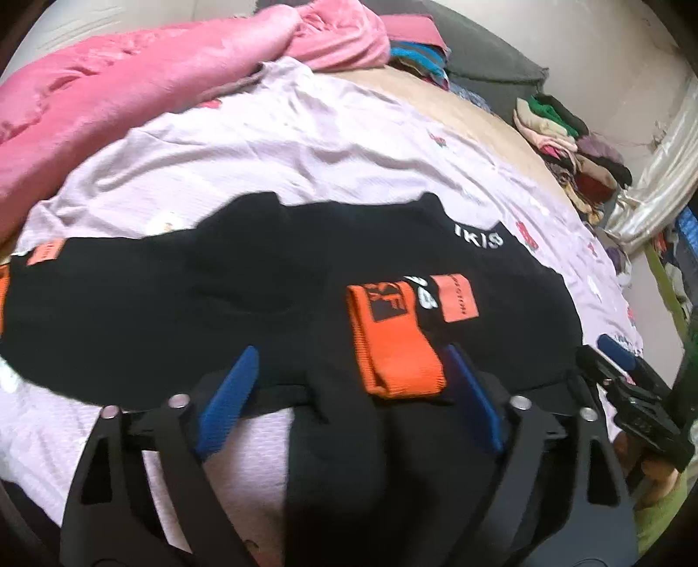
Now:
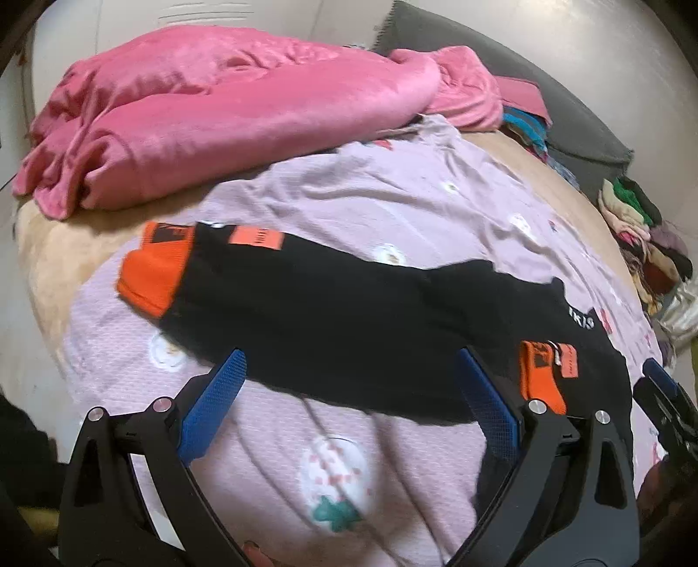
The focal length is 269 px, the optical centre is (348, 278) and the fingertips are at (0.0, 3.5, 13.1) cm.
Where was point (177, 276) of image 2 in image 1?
[0, 310]
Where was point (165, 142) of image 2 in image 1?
out of view
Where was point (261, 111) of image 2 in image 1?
[57, 127]
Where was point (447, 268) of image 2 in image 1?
[212, 216]
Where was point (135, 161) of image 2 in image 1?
out of view
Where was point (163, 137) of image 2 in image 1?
out of view
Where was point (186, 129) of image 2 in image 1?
out of view
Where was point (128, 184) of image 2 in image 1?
out of view
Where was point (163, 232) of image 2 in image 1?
out of view
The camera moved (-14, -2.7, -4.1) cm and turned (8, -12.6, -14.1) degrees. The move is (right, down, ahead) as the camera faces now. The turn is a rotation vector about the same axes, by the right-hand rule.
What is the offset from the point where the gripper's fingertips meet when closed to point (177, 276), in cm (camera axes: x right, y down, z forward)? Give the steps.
In image 1: (0, 310)
Lens distortion: too large to triangulate
Estimated depth: about 16.5 cm
Right of the camera: about -12.3 cm
Down from the camera: about -0.1 cm
Offset = (right, down, depth) - fingertips = (-12.3, -0.1, 16.5) - (0.0, 3.5, 13.1) = (-12.3, -3.6, 3.4) cm
If I closed now, would that point be between the fingertips? no
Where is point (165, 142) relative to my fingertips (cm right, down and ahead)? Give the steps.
In image 1: out of view, so can't triangulate
Estimated depth: about 17.2 cm
Right of the camera: about -16.0 cm
Down from the camera: about -11.8 cm
Offset = (right, down, depth) - fingertips = (-16.0, -11.8, 17.2) - (0.0, 3.5, 13.1) = (-16.0, -15.3, 4.1) cm
If I closed now, would that point be between the fingertips? no
